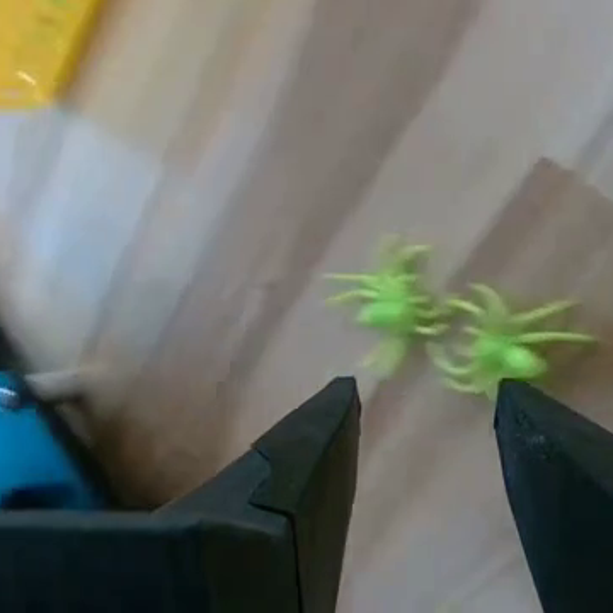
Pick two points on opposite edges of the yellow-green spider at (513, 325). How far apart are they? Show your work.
Physical size ≈ 3.2 cm
Opposite edges: (439, 368), (556, 301)
Apparent size = √((556 - 439)² + (368 - 301)²) = 135 px
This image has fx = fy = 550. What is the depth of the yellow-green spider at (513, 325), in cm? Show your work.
Depth = focal length × physical size / apparent size = 550 × 3.2 / 135 = 13.0 cm
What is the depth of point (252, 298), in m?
0.162
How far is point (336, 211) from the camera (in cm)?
14.4
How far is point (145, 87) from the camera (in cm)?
17.7
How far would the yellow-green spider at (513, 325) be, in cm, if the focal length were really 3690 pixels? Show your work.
Depth = focal length × physical size / apparent size = 3690 × 3.2 / 135 = 87.5 cm
